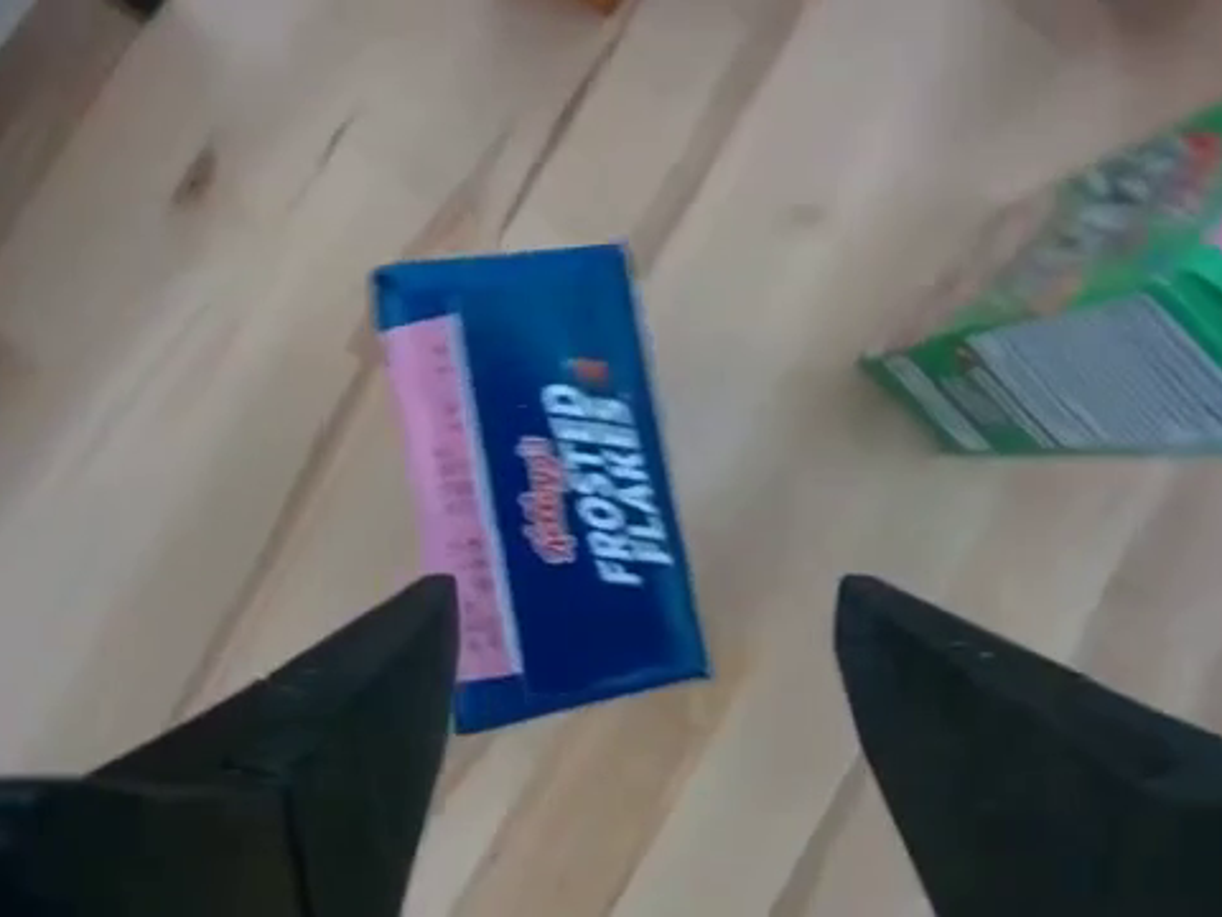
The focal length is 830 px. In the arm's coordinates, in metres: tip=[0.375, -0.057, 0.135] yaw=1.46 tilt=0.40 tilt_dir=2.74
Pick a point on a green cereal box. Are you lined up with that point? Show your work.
Green cereal box: pixel (1154, 319)
Going straight down, the gripper lands at: (629, 595)
Gap right in the picture ~ 0.097 m
Gap up in the picture ~ 0.046 m
Picture right, in the arm's axes = (cos(yaw), sin(yaw)) = (cos(1.46), sin(1.46)) = (0.111, 0.994)
Picture up, in the arm's axes = (-sin(yaw), cos(yaw)) = (-0.994, 0.111)
Move = gap right * picture right + gap up * picture up = 0.097 * (0.111, 0.994) + 0.046 * (-0.994, 0.111) = (-0.035, 0.102) m
New position = tip + move = (0.375, -0.057) + (-0.035, 0.102) = (0.340, 0.045) m
Length of the move = sqrt((-0.035)**2 + 0.102**2) = 0.108 m
Lined up (within 0.02 m)? 0.108 >= 0.02, so no
